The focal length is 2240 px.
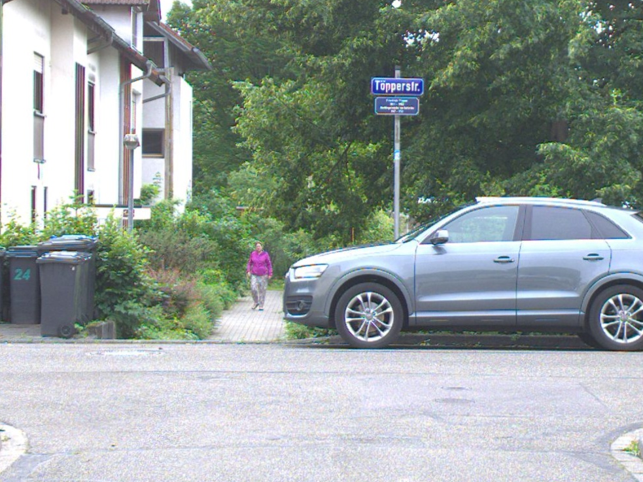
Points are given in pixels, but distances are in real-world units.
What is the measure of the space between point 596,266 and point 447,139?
6.18 m

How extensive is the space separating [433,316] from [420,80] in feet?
12.0

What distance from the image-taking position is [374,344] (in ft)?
74.8

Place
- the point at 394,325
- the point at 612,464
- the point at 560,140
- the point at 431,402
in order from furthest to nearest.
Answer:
the point at 560,140
the point at 394,325
the point at 431,402
the point at 612,464

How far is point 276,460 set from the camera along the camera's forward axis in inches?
519

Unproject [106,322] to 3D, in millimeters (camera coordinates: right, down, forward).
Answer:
(-2549, 961, 26708)

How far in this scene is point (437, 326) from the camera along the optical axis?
2279 centimetres

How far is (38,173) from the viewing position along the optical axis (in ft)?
145

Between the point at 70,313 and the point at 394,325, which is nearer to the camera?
the point at 394,325

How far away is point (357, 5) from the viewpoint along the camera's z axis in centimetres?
2681

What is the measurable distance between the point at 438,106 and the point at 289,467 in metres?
12.8

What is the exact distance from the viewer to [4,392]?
18.3 m

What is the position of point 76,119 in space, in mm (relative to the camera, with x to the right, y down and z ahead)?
(-5360, -2656, 49261)

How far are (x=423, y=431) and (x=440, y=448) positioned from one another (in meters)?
1.28

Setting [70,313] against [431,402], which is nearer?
[431,402]

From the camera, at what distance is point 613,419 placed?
16.0m

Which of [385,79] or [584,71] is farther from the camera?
[385,79]

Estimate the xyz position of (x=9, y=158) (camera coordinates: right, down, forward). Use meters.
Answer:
(-5.54, -1.45, 39.96)

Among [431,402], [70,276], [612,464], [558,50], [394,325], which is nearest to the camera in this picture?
[612,464]

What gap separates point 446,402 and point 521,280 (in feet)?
19.0

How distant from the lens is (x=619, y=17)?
1220 inches

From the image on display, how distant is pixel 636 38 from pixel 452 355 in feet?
30.5

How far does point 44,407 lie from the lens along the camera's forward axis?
17.1m
